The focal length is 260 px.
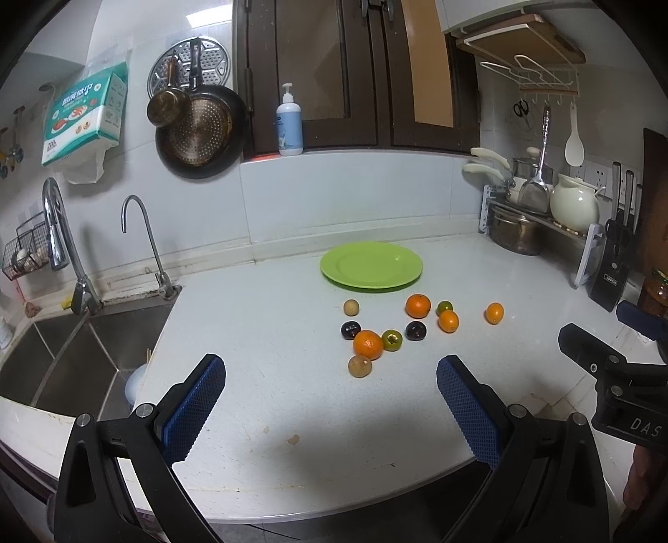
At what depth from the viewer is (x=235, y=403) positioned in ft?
0.875

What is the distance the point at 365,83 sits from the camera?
1.739 ft

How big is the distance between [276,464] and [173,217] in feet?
1.892

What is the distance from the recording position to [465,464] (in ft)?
0.605

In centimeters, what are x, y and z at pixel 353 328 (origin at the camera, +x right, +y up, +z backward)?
(3.2, -6.3, -35.4)

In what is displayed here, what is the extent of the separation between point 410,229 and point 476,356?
453 mm

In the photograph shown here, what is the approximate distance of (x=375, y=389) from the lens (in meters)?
0.281

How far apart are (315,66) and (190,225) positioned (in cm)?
52.9

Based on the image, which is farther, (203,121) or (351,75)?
(351,75)

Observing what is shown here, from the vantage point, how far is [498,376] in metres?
0.267

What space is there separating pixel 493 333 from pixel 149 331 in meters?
0.713

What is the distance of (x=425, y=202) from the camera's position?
669 millimetres

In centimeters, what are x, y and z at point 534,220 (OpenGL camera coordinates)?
(53.6, 16.5, -50.5)

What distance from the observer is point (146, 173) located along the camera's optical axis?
45.6cm

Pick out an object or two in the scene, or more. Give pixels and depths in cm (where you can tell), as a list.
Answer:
- green plate (372, 266): 54.5 cm
- faucet (56, 234)

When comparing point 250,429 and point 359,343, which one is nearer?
point 250,429

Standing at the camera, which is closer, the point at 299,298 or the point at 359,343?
the point at 359,343

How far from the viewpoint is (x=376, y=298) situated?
0.449 m
